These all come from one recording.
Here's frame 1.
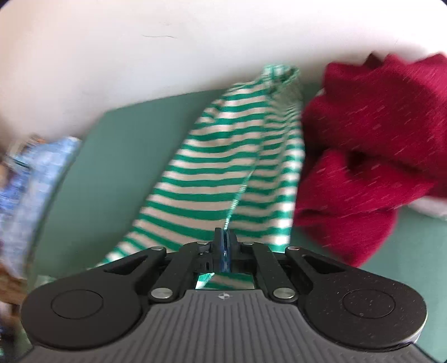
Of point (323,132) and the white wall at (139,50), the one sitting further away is the white wall at (139,50).
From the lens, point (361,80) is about 15.5 cm away.
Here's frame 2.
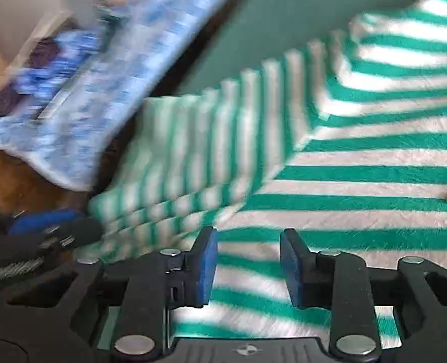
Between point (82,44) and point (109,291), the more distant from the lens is point (82,44).
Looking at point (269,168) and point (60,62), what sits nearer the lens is point (269,168).
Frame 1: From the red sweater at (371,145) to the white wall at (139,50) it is 38.9 cm.
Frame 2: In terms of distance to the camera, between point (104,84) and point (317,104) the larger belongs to point (104,84).
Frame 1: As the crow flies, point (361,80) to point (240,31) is 19.5 cm.
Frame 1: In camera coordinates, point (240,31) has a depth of 25.2 cm.
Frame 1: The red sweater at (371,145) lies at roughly 13.6 cm from the camera.
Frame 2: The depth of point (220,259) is 20.5 cm.
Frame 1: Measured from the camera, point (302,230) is 16.6 cm away.
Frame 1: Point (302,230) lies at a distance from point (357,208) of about 5.2 cm.
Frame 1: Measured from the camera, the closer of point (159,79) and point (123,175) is point (123,175).
